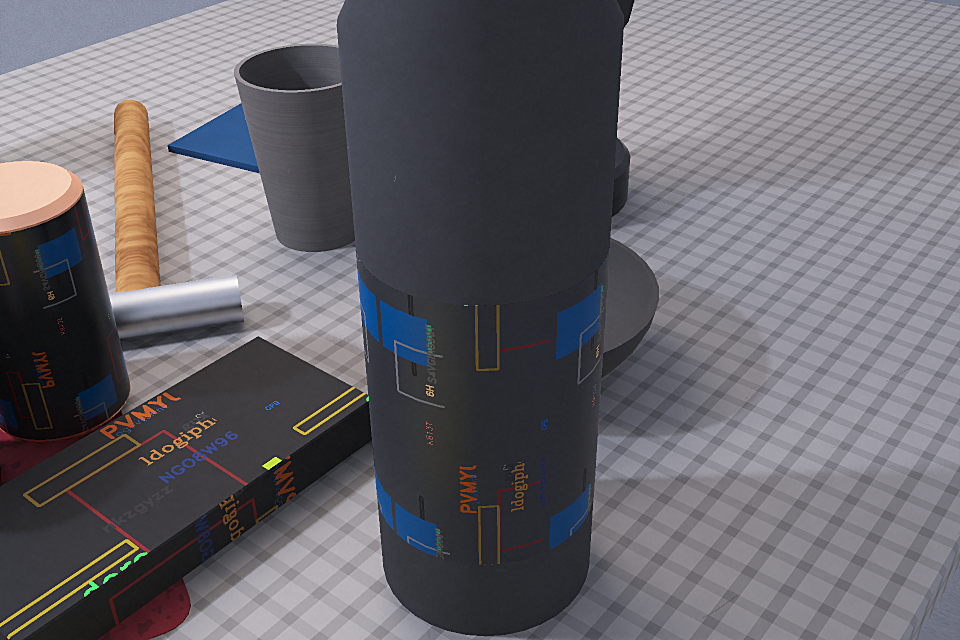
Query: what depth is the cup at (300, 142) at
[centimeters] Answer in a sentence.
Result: The distance between the lens and the cup at (300, 142) is 62.6 cm.
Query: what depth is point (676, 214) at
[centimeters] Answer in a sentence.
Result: The distance between the lens and point (676, 214) is 71.2 cm.
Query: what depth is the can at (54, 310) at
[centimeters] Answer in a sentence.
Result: The distance between the lens and the can at (54, 310) is 48.6 cm.
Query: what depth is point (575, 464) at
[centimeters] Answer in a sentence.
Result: The distance between the lens and point (575, 464) is 39.6 cm.
